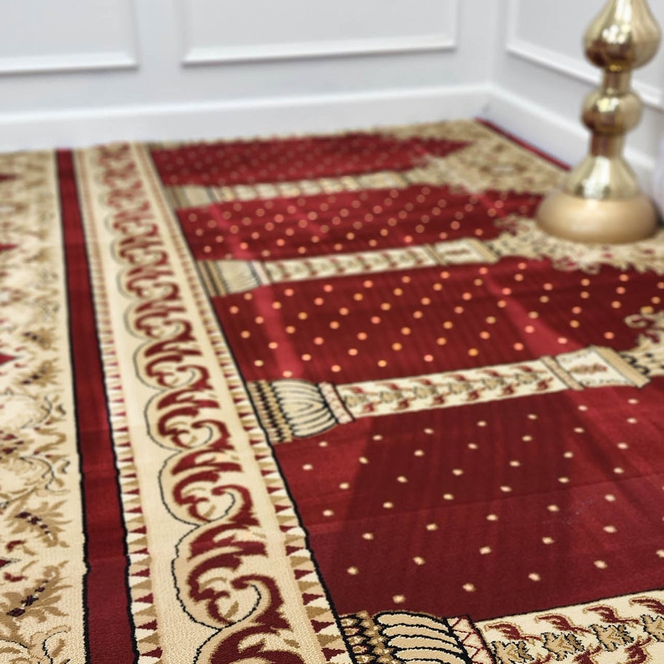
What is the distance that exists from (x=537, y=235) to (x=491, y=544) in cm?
116

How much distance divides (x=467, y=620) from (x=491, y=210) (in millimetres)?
1466

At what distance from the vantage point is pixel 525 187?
96.9 inches

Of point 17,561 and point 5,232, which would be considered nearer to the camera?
point 17,561

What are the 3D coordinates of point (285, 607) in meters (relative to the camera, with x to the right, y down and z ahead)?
(-0.05, 0.31, 1.00)

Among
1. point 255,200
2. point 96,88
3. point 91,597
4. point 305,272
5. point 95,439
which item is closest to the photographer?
point 91,597

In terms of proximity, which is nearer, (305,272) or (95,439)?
(95,439)

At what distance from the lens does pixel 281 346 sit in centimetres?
162

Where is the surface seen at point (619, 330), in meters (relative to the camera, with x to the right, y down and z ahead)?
(0.52, 0.00, 1.67)

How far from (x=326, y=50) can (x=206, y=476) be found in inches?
80.7

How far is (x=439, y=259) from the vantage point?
2005 millimetres

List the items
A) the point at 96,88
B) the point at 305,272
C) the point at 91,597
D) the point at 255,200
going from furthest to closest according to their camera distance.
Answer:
the point at 96,88
the point at 255,200
the point at 305,272
the point at 91,597

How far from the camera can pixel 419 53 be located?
3062mm

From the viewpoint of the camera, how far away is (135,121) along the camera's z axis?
2.91 meters

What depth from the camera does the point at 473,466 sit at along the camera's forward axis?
1259 millimetres

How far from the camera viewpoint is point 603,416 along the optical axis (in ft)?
4.55

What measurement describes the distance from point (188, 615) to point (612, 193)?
147cm

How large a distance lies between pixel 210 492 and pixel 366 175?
5.06 feet

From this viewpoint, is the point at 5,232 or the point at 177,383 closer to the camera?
the point at 177,383

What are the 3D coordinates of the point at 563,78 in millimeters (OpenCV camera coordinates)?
(659, -719, 2679)

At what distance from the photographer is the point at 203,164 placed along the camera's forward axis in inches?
106

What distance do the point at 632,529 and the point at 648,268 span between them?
37.2 inches

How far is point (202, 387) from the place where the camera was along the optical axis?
1476 mm
